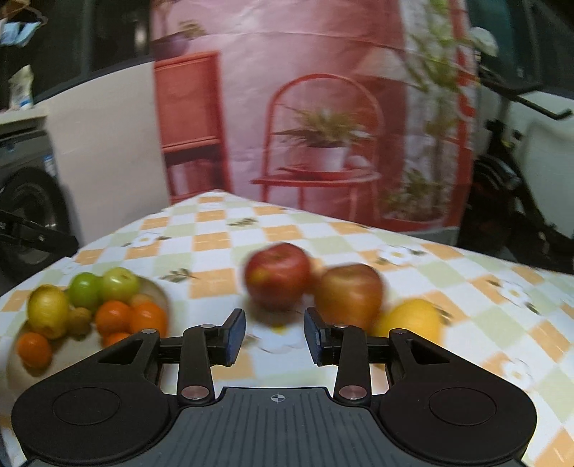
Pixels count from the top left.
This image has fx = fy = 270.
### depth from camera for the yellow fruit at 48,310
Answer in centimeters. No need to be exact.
19 centimeters.

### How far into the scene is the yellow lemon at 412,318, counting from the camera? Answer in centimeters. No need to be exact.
17 centimeters.

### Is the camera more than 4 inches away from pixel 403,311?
Yes.

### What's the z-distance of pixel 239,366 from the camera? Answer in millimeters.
199 millimeters.

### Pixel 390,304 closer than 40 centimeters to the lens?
Yes.

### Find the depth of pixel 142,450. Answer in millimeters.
36 millimeters.

